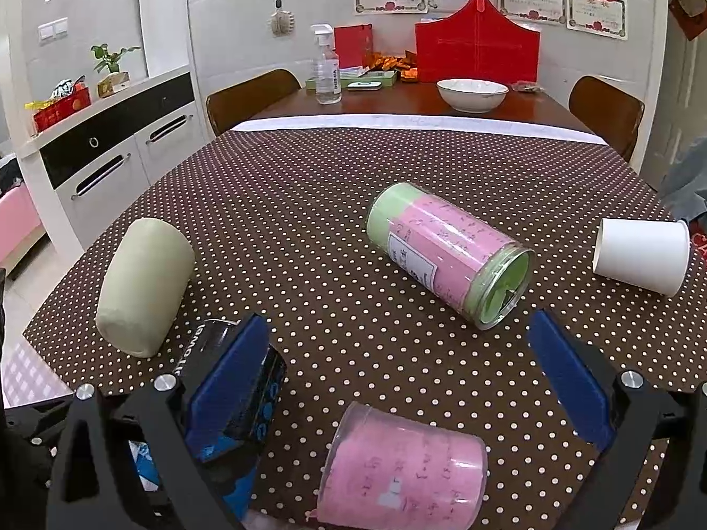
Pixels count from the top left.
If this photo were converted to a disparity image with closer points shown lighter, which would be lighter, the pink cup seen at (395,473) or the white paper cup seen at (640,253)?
The pink cup.

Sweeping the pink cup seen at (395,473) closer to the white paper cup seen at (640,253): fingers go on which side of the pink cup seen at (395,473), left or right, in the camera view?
Left.

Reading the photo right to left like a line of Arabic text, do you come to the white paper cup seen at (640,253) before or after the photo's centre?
Before.

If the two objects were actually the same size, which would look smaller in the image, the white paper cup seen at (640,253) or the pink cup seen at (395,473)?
The white paper cup.

